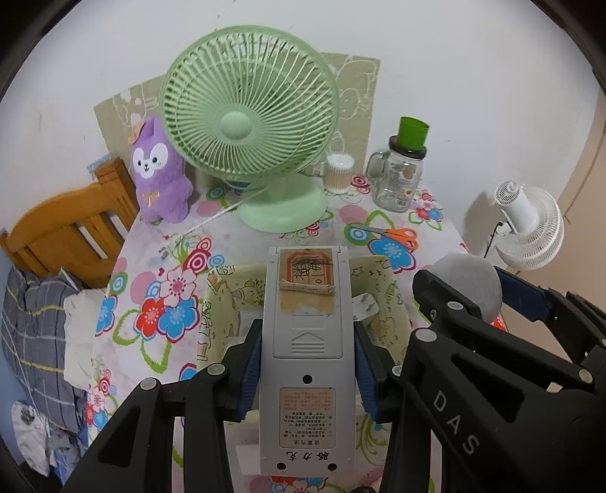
Prompt: How far are the spot at pixel column 108, row 263 and the spot at pixel column 335, row 308 from each other?
1) 83.2cm 2) 163.7cm 3) 633.5cm 4) 322.0cm
Response: 1) 83.2cm

Prompt: What's the distance between the spot at pixel column 408, row 275 and the spot at pixel column 484, row 238?
1) 15.5cm 2) 26.7cm 3) 79.8cm 4) 46.2cm
Response: 3) 79.8cm

Prompt: Distance from the spot at pixel column 295, row 79 to the spot at pixel column 216, row 114?
1) 8.9cm 2) 5.2cm
Response: 1) 8.9cm

Prompt: How far off is the spot at pixel column 216, row 114 from whoever took this picture?
1) 41.9cm 2) 8.8cm 3) 4.0cm 4) 19.2cm
Response: 4) 19.2cm

Prompt: Compute the depth of the spot at pixel column 188, row 210 in camera coordinates.
1) 17.7cm 2) 44.1cm 3) 28.0cm 4) 69.5cm
Response: 2) 44.1cm

Prompt: I'm trying to figure out how much farther back the spot at pixel column 108, row 263 is than the spot at pixel column 295, row 79. Any idea?
1) 80.8cm 2) 41.1cm
Response: 2) 41.1cm

